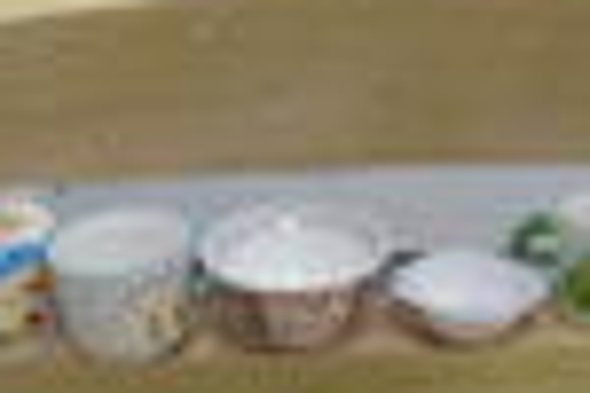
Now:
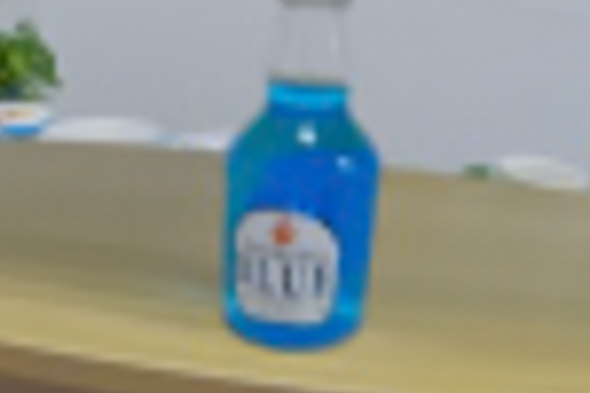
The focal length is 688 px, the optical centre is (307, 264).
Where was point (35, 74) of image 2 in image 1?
out of view
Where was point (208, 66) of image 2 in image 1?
hidden
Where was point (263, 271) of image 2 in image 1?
out of view
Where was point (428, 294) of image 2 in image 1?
out of view
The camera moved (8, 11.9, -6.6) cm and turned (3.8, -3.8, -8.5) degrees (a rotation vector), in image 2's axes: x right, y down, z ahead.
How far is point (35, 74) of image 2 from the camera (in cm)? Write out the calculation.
Match in image 1: out of view, so can't triangulate
Depth by eye ~ 136.4 cm
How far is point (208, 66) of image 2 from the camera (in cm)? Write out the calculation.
Match in image 1: hidden, so can't triangulate
Depth by eye ~ 197.5 cm
